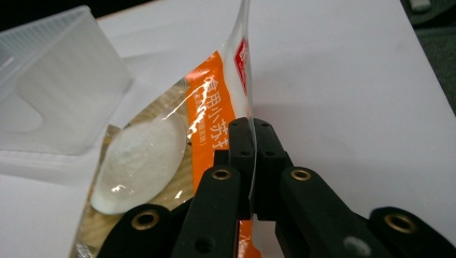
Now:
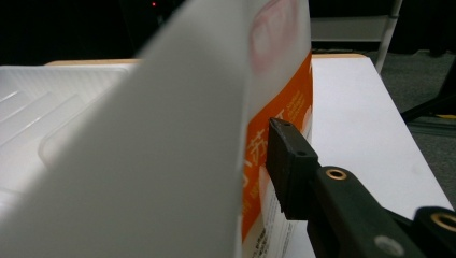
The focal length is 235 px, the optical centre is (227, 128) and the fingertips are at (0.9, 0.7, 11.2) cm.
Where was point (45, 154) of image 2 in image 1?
[24, 92]
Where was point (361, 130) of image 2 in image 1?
[344, 19]
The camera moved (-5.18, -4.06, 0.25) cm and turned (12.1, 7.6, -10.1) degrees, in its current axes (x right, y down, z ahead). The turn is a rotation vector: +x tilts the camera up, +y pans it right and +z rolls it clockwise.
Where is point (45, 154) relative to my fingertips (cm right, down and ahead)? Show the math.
Same point in image 1: (24, 92)
Lens distortion: small
With the camera's turn undone = (24, 92) rotated by (-12.1, -7.6, 10.1) degrees = (-24, 99)
Parallax in x = -24 − 45 = -69 px
Pixels from centre = -24 − 227 = -251 px
Depth = (focal length × move right − pixels from centre × move ahead) ÷ parallax = (235 × (-5.18) − (-251) × 0.25) ÷ (-69) = (-1217.3 − (-62.75)) ÷ (-69) = -1154.55 ÷ (-69) = 16.7 cm
Right of the camera ≈ -13.1 cm
Down from the camera ≈ 1.8 cm
Offset = (right, down, depth) − fingertips = (-13.1, 1.8, 16.7) − (0.9, 0.7, 11.2) = (-14.0, 1.1, 5.5) cm
Would the fingertips close on that exact spot? no
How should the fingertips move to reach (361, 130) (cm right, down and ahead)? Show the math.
Same point in image 1: (344, 19)
Lens distortion: small
With the camera's turn undone = (344, 19) rotated by (-12.1, -7.6, 10.1) degrees = (313, 95)
Parallax in x = 313 − 361 = -48 px
Pixels from centre = 313 − 227 = 86 px
Depth = (focal length × move right − pixels from centre × move ahead) ÷ parallax = (235 × (-5.18) − 86 × 0.25) ÷ (-48) = (-1217.3 − 21.5) ÷ (-48) = -1238.8 ÷ (-48) = 25.8 cm
Right of the camera ≈ 14.9 cm
Down from the camera ≈ 0.2 cm
Offset = (right, down, depth) − fingertips = (14.9, 0.2, 25.8) − (0.9, 0.7, 11.2) = (14.0, -0.5, 14.6) cm
Would the fingertips close on that exact spot? no
